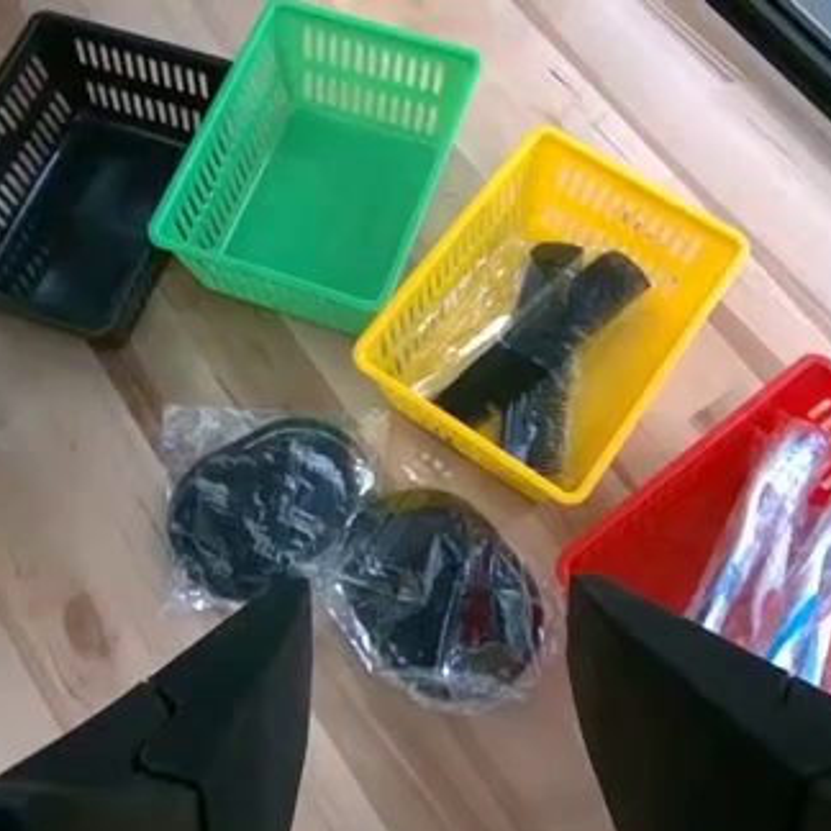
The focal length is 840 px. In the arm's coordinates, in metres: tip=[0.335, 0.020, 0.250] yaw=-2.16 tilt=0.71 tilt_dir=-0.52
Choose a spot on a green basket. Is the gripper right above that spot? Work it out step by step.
Green basket: pixel (291, 214)
Where the gripper would land: (434, 717)
Error right in the picture ≈ -0.069 m
Error up in the picture ≈ 0.253 m
Picture right, in the arm's axes = (cos(yaw), sin(yaw)) = (cos(-2.16), sin(-2.16)) = (-0.556, -0.831)
Picture up, in the arm's axes = (-sin(yaw), cos(yaw)) = (0.831, -0.556)
Move = error right × picture right + error up × picture up = -0.069 × (-0.556, -0.831) + 0.253 × (0.831, -0.556) = (0.249, -0.083) m
New position = tip + move = (0.335, 0.020) + (0.249, -0.083) = (0.584, -0.063) m
Length of the move = √(0.249² + (-0.083)²) = 0.262 m
Lined up (within 0.02 m)? 0.262 ≥ 0.02, so no
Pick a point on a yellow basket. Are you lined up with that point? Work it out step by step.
Yellow basket: pixel (570, 196)
Where the gripper would land: (434, 717)
Error right in the picture ≈ 0.071 m
Error up in the picture ≈ 0.239 m
Picture right, in the arm's axes = (cos(yaw), sin(yaw)) = (cos(-2.16), sin(-2.16)) = (-0.556, -0.831)
Picture up, in the arm's axes = (-sin(yaw), cos(yaw)) = (0.831, -0.556)
Move = error right × picture right + error up × picture up = 0.071 × (-0.556, -0.831) + 0.239 × (0.831, -0.556) = (0.159, -0.192) m
New position = tip + move = (0.335, 0.020) + (0.159, -0.192) = (0.494, -0.172) m
Length of the move = √(0.159² + (-0.192)²) = 0.249 m
Lined up (within 0.02 m)? 0.249 ≥ 0.02, so no
